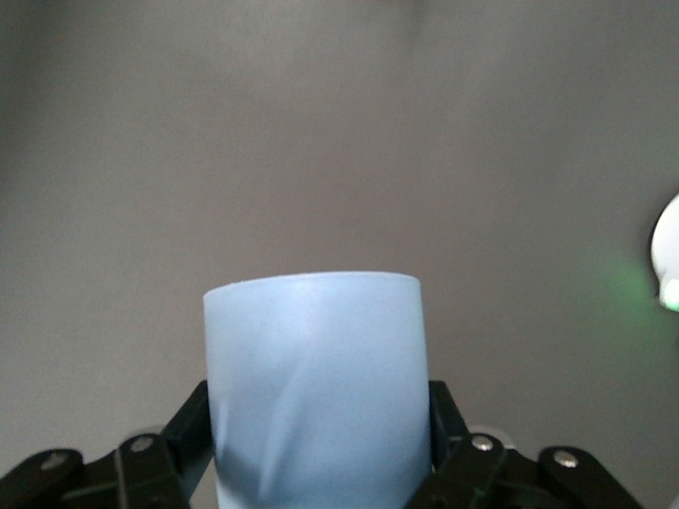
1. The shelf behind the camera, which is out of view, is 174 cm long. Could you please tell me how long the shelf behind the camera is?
The shelf behind the camera is 174 cm long.
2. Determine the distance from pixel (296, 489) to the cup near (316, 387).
2.6 centimetres.
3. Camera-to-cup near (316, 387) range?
10.5 centimetres.
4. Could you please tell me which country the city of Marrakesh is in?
Morocco
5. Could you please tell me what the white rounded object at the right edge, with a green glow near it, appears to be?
It appears to be a small white device with a green light, though only part of it is in view.
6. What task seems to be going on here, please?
Gripping and moving an object
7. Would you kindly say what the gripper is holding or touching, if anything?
A pale, cup-like cylinder
